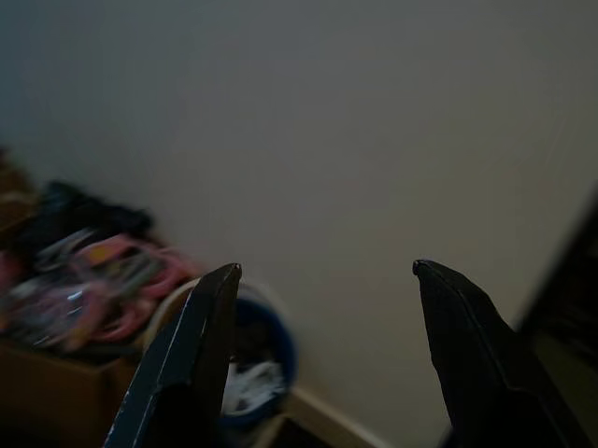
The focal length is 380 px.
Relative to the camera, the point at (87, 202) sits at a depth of 93cm.
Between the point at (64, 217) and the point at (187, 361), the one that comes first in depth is the point at (187, 361).
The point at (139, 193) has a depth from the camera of 95cm.
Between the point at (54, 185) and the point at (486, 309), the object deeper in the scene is the point at (54, 185).
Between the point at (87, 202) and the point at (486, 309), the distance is 102cm.
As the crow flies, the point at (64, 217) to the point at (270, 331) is 55cm.
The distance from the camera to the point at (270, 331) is 80cm.
